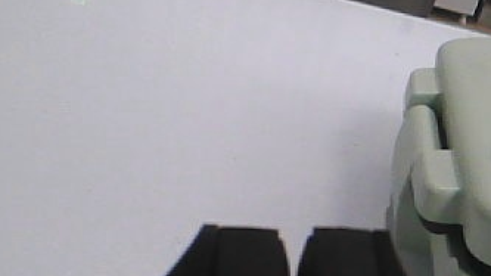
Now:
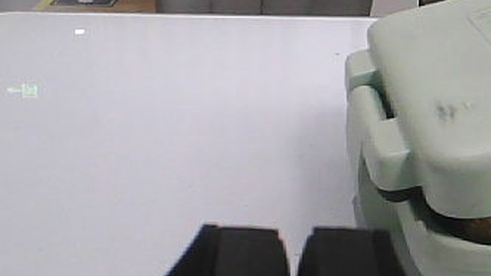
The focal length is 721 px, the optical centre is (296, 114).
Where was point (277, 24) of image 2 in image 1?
[344, 7]
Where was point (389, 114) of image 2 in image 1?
[445, 144]
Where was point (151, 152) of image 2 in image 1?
[203, 115]
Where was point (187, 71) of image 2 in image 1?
[250, 38]
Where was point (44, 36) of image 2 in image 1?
out of view
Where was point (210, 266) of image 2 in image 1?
on the gripper
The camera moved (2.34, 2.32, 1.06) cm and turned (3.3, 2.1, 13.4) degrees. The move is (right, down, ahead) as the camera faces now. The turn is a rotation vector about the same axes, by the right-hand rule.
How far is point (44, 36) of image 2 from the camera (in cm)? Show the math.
In image 1: out of view, so can't triangulate
Estimated depth: about 81.7 cm
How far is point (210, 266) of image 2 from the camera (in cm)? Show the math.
In image 1: it moves with the camera, so can't triangulate
Estimated depth: about 10.0 cm
